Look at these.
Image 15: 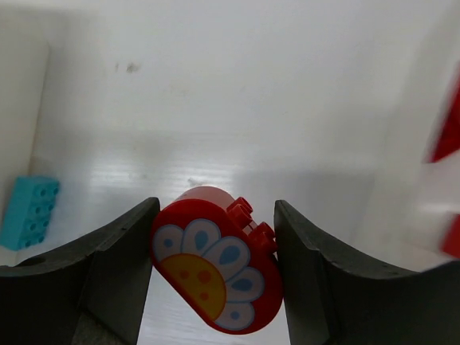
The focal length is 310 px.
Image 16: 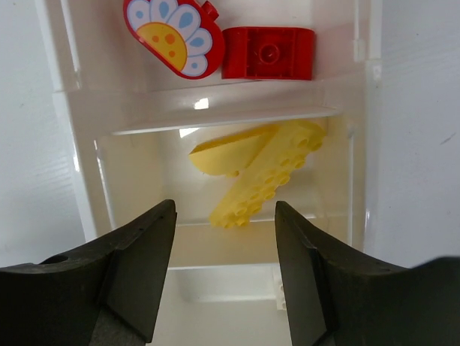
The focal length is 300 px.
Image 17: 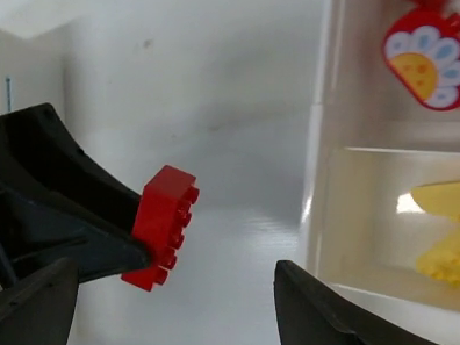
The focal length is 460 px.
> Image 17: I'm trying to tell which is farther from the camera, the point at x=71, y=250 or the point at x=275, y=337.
The point at x=275, y=337.
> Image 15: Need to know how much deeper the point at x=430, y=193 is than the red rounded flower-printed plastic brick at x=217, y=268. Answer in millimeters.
121 millimeters.
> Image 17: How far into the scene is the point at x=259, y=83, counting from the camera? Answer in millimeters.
393 millimeters.
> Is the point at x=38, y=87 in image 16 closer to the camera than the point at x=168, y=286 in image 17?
Yes.
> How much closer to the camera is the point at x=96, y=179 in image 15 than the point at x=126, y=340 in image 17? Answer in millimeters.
192 millimeters.
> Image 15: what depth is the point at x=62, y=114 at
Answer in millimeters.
294 millimeters.
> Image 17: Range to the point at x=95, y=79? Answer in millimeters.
503 millimeters.
